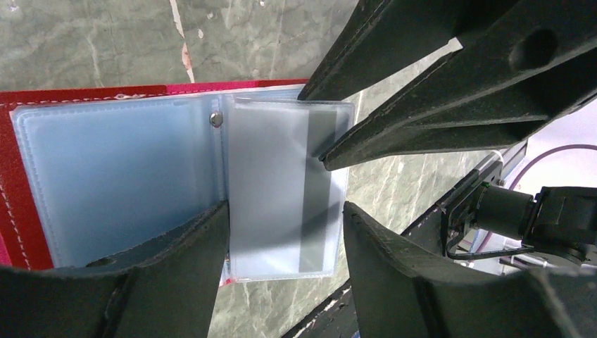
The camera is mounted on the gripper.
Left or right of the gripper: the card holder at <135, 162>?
Left.
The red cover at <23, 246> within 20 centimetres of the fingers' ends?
Yep.
